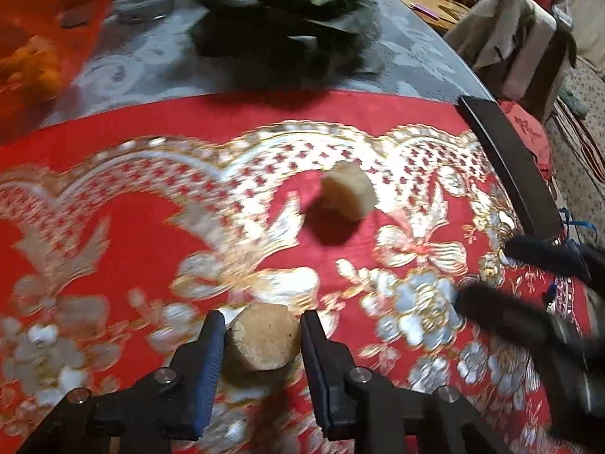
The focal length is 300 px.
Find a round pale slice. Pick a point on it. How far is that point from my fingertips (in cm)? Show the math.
Where the fingertips would meet: at (261, 319), depth ≈ 13.1 cm
Round pale slice: at (266, 331), depth ≈ 11.1 cm
Ahead = object depth − fingertip depth = 11.1 − 13.1 = -2.0 cm
Right of the fingertips ≈ 0.2 cm
Down from the fingertips ≈ 0.0 cm
Total distance = √(ahead² + right² + down²) = √((-2.0)² + 0.2² + 0.0²) = 2.0 cm
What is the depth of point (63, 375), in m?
0.114
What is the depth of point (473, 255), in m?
0.159
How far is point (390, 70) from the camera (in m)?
0.232
